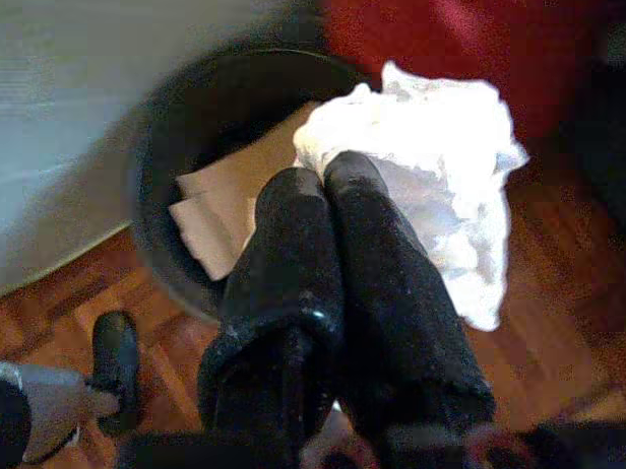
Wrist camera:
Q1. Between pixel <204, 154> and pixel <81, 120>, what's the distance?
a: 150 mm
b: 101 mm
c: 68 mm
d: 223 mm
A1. a

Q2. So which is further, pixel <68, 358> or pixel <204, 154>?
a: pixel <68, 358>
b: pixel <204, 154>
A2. a

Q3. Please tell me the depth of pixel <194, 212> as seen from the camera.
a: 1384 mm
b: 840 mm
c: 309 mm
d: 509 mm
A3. d

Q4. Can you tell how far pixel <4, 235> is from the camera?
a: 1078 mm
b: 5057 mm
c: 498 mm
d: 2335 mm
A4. c

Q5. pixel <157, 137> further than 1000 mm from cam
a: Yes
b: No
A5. b

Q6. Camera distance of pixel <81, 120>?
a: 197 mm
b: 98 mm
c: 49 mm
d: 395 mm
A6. d

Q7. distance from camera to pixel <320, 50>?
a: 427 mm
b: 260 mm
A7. a

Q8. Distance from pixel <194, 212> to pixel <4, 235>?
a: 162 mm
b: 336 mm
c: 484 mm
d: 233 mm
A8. d

